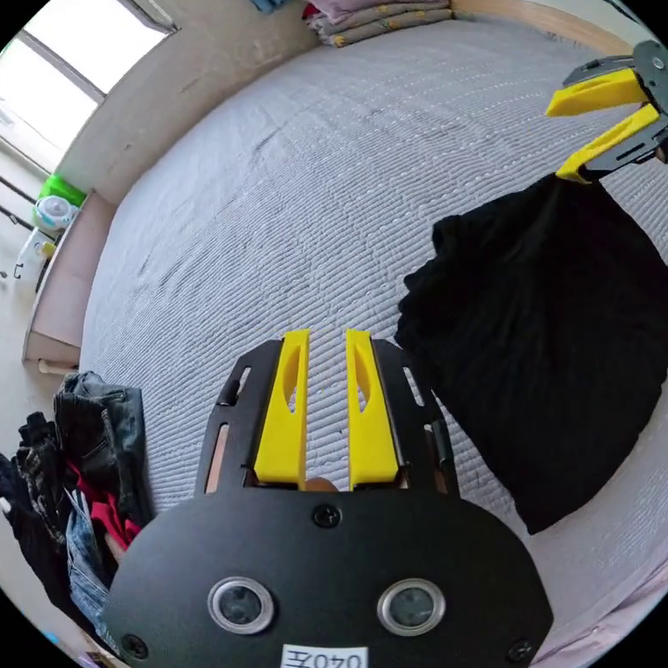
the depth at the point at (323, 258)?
Somewhere near 328 mm.
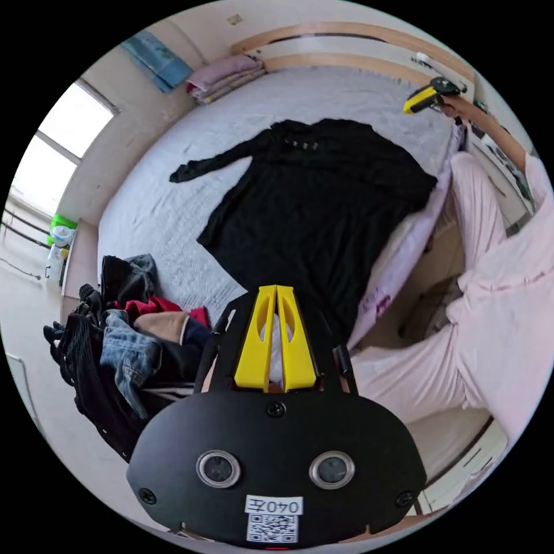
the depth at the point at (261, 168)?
Somewhere near 439 mm.
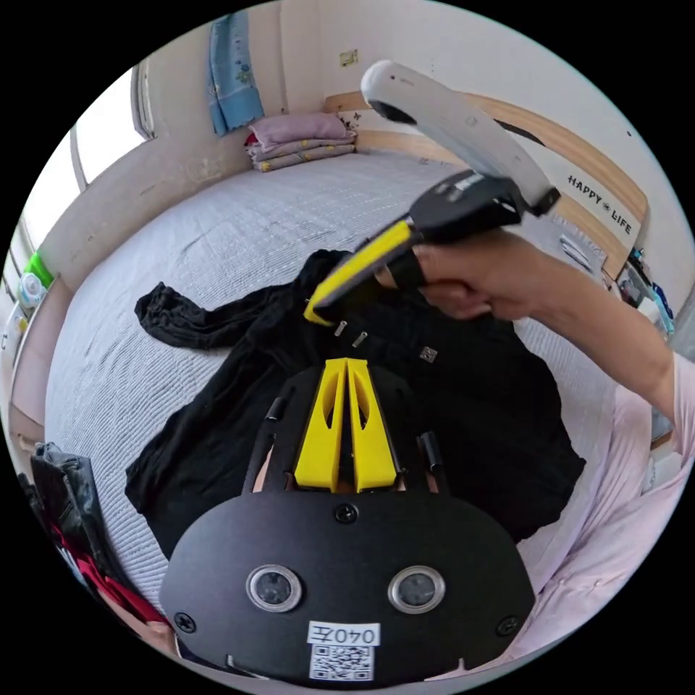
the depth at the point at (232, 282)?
Somewhere near 374 mm.
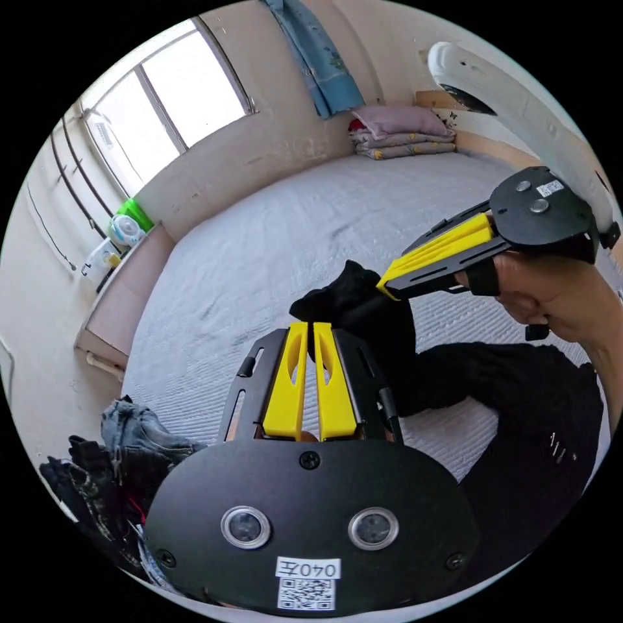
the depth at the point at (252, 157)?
Somewhere near 1159 mm.
